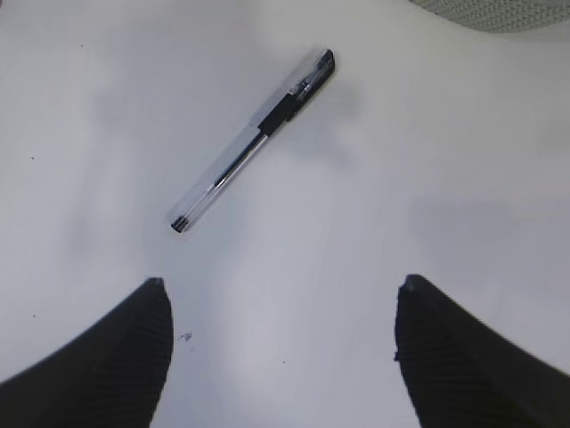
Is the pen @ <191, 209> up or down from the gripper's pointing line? Down
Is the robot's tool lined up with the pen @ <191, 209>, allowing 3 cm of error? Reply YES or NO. NO
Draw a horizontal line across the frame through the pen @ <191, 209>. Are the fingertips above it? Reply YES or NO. NO
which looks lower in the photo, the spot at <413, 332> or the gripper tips The spot at <413, 332>
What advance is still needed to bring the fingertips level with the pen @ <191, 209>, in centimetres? Approximately 15.1 cm
